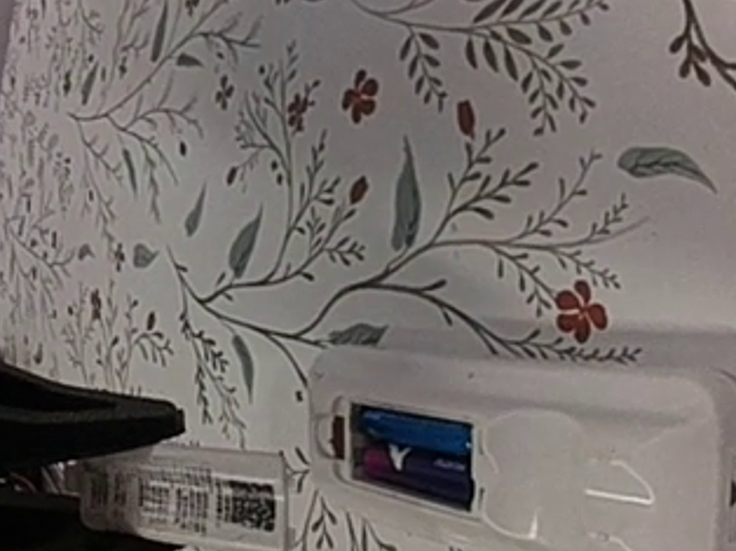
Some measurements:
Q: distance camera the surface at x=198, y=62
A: That's 13.3 inches.
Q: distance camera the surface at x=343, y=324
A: That's 9.9 inches.
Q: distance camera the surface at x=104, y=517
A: That's 7.1 inches.
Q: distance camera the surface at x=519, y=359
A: That's 7.1 inches.
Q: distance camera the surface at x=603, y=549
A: That's 5.9 inches.
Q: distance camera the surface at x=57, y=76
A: That's 20.6 inches.
